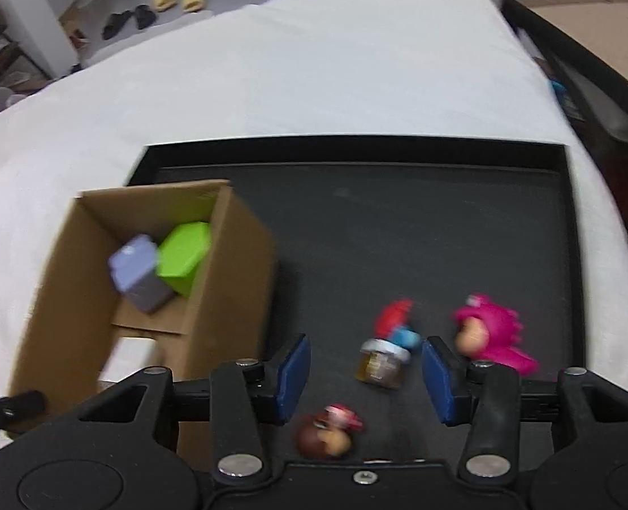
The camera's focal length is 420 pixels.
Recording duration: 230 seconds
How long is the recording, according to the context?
230 seconds
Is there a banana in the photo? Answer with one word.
No
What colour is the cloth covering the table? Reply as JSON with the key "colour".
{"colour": "white"}
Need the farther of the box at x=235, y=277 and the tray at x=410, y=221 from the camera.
tray
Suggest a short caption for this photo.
Gripper above small toys
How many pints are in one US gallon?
8 pints
